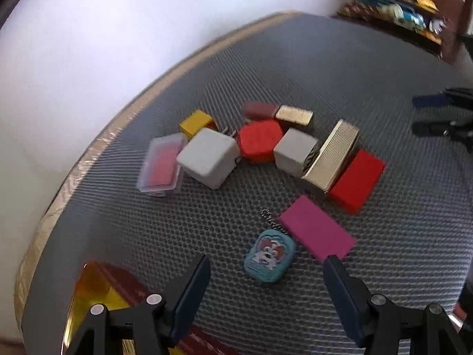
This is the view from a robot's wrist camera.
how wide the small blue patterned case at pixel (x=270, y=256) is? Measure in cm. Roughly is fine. Something like 3 centimetres.
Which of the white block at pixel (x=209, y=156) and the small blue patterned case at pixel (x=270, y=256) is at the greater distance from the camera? The white block is the farther one.
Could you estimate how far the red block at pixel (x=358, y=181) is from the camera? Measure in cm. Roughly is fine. It's about 18 centimetres away.
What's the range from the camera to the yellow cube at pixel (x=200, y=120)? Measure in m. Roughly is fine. Its depth is about 0.22 metres.
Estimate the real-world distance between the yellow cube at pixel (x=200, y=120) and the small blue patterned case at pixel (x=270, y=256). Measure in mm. 163 millimetres or so.
